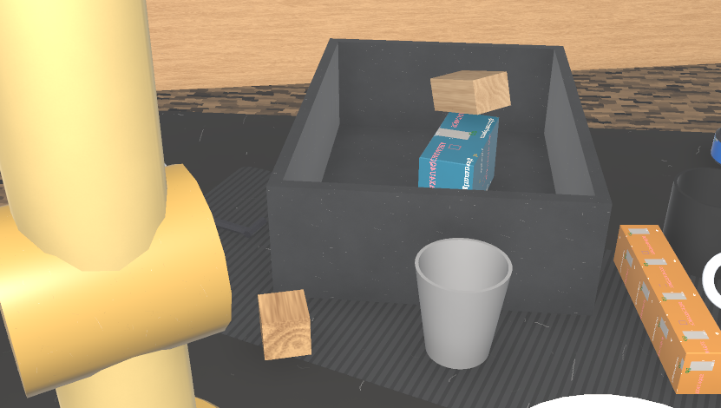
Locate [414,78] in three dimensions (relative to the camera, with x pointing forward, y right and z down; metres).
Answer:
(1.068, 0.071, -0.164)

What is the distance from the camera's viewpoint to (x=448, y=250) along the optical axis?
2.318 feet

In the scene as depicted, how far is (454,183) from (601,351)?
23.6cm

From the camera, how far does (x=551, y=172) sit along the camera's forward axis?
39.04 inches

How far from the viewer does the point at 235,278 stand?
808mm

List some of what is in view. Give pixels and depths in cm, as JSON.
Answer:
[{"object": "box", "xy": [461, 154], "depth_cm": 86.1}, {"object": "block", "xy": [285, 325], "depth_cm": 68.8}, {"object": "cup", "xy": [458, 312], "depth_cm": 65.1}]

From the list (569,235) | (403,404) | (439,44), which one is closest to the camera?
(403,404)

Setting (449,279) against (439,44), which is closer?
(449,279)

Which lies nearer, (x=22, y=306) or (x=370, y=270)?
(x=22, y=306)

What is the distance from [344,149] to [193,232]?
602 mm

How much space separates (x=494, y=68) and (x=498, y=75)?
143 millimetres

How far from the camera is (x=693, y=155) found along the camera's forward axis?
3.397 ft

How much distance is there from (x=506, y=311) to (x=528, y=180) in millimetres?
257

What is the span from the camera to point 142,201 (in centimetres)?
42.6

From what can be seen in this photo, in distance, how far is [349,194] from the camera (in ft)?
2.357

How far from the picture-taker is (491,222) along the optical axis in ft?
2.351

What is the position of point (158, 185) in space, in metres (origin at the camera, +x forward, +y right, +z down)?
(0.438, -0.109, -0.010)

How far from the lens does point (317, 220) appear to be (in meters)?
0.735
